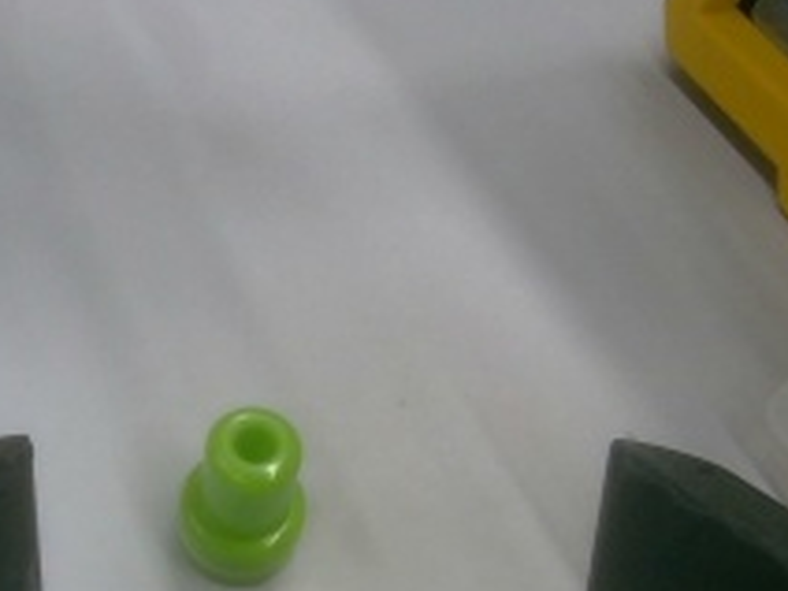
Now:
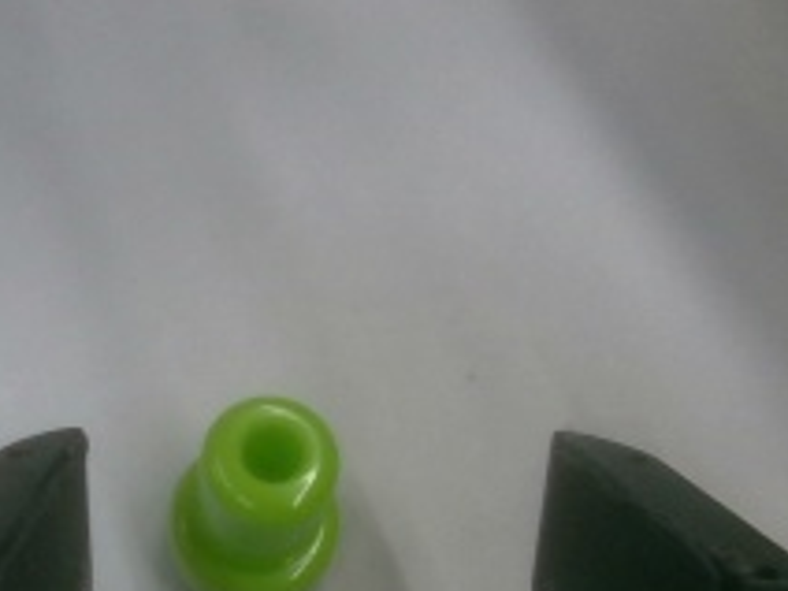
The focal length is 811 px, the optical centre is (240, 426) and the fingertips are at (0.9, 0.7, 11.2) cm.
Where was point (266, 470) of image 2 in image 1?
[251, 455]
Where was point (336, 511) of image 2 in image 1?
[303, 494]
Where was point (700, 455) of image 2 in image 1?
[581, 451]
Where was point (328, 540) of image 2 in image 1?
[297, 518]
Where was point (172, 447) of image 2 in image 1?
[176, 453]
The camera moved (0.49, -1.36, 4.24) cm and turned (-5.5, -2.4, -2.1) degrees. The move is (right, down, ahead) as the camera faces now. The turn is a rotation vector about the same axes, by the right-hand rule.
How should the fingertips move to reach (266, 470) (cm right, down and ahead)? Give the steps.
Same point in image 1: (251, 455)
Lens distortion: small
With the camera's turn undone = (251, 455) rotated by (5.5, 2.4, 2.1) degrees = (285, 378)
Parallax in y = 378 - 470 = -92 px
Pixels from centre = 378 - 426 = -48 px
Depth = (focal length · move down - pixels from centre · move ahead) / parallax = (811 · (-1.36) - (-48) · 4.24) / (-92) = (-1102.96 - (-203.52)) / (-92) = -899.44 / (-92) = 9.8 cm
Right of the camera = (x - centre x) · depth / focal length = (266 - 240) · 9.8 / 811 = 0.3 cm
Down from the camera = (y - centre y) · depth / focal length = (470 - 426) · 9.8 / 811 = 0.5 cm
From the fingertips = (right, down, depth) - fingertips = (0.3, 0.5, 9.8) - (0.9, 0.7, 11.2) = (-0.6, -0.2, -1.4) cm
Between the fingers? yes
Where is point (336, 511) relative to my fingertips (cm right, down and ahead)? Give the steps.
Same point in image 1: (303, 494)
Lens distortion: small
With the camera's turn undone = (303, 494) rotated by (5.5, 2.4, 2.1) degrees = (336, 419)
Parallax in y = 419 - 511 = -92 px
Pixels from centre = 419 - 426 = -7 px
Depth = (focal length · move down - pixels from centre · move ahead) / parallax = (811 · (-1.36) - (-7) · 4.24) / (-92) = (-1102.96 - (-29.68)) / (-92) = -1073.28 / (-92) = 11.7 cm
Right of the camera = (x - centre x) · depth / focal length = (336 - 240) · 11.7 / 811 = 1.4 cm
Down from the camera = (y - centre y) · depth / focal length = (511 - 426) · 11.7 / 811 = 1.2 cm
From the fingertips = (right, down, depth) - fingertips = (1.4, 1.2, 11.7) - (0.9, 0.7, 11.2) = (0.5, 0.5, 0.5) cm
Between the fingers? yes
